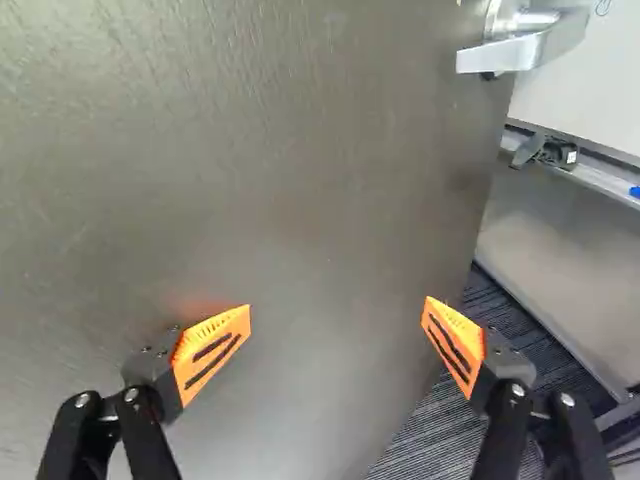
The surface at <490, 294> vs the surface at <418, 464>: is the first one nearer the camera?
No
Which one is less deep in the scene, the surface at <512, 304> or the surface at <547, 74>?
surface at <547, 74>
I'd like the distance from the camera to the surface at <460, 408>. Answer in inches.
32.0
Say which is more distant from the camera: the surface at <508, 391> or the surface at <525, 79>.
surface at <525, 79>
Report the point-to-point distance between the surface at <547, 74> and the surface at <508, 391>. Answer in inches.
36.3
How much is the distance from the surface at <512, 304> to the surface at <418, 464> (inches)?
29.4
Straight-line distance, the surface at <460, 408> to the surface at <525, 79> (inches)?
42.2
